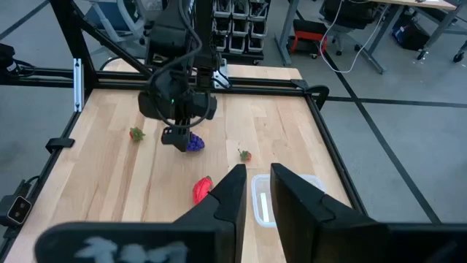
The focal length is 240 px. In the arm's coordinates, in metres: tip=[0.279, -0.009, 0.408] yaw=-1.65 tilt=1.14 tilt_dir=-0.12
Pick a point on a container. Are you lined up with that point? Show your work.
Container: pixel (260, 182)
Going straight down, the gripper lands: below the picture
Error right in the picture ≈ 0.085 m
Error up in the picture ≈ 0.236 m
Picture right, in the arm's axes = (cos(yaw), sin(yaw)) = (cos(-1.65), sin(-1.65)) = (-0.079, -0.997)
Picture up, in the arm's axes = (-sin(yaw), cos(yaw)) = (0.997, -0.079)
Move = error right · picture right + error up · picture up = 0.085 · (-0.079, -0.997) + 0.236 · (0.997, -0.079) = (0.229, -0.103) m
Target = tip + move = (0.279, -0.009) + (0.229, -0.103) = (0.508, -0.112) m
Distance to move = √(0.229² + (-0.103)²) = 0.251 m
Lined up (within 0.02 m)? 0.251 ≥ 0.02, so no
